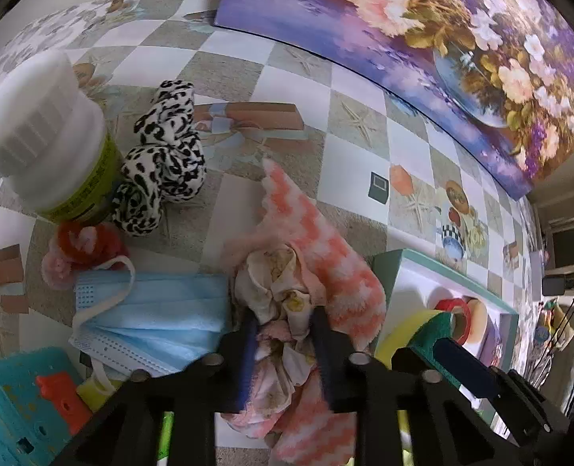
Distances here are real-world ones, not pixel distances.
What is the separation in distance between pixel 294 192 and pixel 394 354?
11.1cm

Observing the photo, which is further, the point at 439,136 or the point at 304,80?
the point at 439,136

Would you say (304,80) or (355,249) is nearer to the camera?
(355,249)

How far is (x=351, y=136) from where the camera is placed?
19.7 centimetres

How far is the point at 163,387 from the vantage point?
58 millimetres

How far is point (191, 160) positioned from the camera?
11.0 cm

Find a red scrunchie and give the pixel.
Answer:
(84, 240)

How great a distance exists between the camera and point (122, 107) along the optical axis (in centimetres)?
13.9

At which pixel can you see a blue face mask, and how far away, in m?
[160, 315], 0.105 m

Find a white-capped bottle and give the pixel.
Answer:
(44, 136)

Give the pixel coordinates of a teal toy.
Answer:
(8, 415)

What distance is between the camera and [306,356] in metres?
0.103

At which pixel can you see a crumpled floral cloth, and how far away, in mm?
(279, 292), 108 mm

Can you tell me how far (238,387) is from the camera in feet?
0.208

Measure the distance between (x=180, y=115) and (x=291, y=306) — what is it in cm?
10.6

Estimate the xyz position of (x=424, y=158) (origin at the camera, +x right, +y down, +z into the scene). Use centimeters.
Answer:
(15.1, -8.4, 22.9)

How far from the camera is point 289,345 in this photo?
0.347 ft

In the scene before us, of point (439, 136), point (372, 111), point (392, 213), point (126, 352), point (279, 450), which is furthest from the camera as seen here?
point (439, 136)

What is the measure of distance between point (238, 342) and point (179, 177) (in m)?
0.082

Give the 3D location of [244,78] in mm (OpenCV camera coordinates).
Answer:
(-36, -134, 178)

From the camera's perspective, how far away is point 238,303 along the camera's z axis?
119 millimetres

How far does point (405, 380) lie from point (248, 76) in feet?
0.754
